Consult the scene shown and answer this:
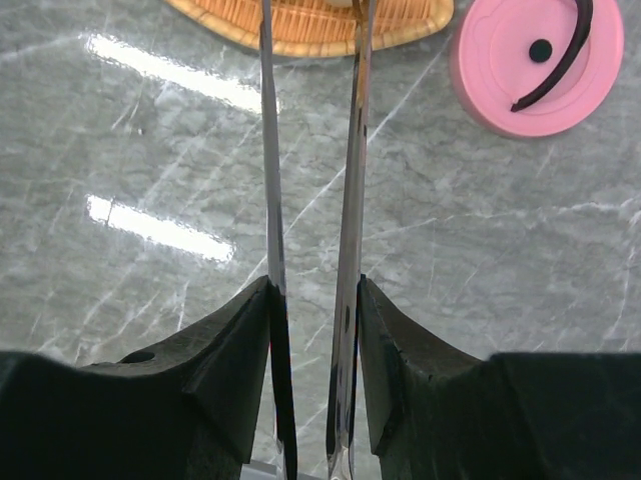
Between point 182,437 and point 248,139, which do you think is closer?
point 182,437

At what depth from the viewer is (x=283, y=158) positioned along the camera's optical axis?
31.5 cm

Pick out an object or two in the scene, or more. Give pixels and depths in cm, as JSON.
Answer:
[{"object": "pink lid", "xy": [536, 64], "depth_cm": 28.9}]

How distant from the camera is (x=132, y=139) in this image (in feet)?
1.017

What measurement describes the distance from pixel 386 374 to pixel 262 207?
0.260m

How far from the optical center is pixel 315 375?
13.75 inches

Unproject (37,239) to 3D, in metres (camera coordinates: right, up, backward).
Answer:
(-0.240, -0.001, -0.323)

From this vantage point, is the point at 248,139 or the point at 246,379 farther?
the point at 248,139

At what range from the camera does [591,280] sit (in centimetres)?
33.8

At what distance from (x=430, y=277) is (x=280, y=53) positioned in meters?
0.212

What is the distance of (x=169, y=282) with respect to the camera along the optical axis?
33.1 centimetres

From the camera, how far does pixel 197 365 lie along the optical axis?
2.81 inches

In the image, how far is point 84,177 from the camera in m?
0.314

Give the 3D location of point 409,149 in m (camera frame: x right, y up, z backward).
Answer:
(0.065, 0.071, -0.315)

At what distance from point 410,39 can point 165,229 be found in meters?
0.236

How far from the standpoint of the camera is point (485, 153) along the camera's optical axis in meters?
0.317

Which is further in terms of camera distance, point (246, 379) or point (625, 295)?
point (625, 295)

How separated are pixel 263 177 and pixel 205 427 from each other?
0.853ft
